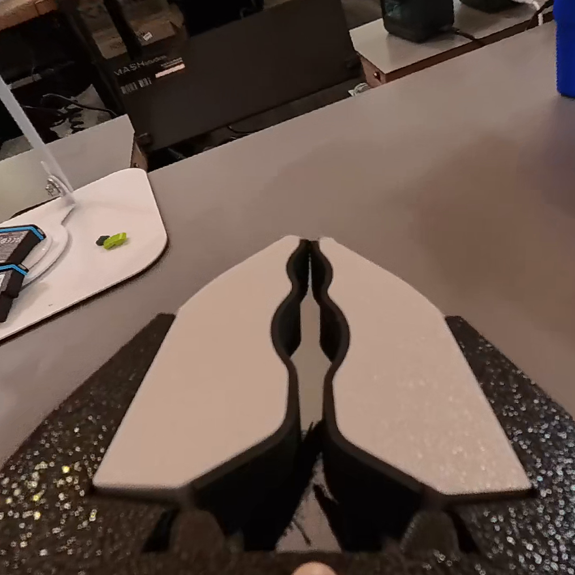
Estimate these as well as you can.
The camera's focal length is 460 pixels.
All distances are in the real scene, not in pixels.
A straight line from point [209, 100] to point [169, 478] would be 0.49 m long.
As the crow flies, point [539, 221] to point [498, 400] is 0.19 m.
Of point [184, 193] and point [169, 478], the camera is farther from point [184, 193].
For point [211, 451] versus point [209, 100], closer to the camera is point [211, 451].
From the viewpoint of this photo, point [539, 221] is 0.23 m away.
Point [184, 193] lies at a distance from point [98, 201] of about 0.08 m.
In camera coordinates, point [98, 201] has a depth of 0.40 m.
Point [498, 400] is at a depth of 0.08 m.
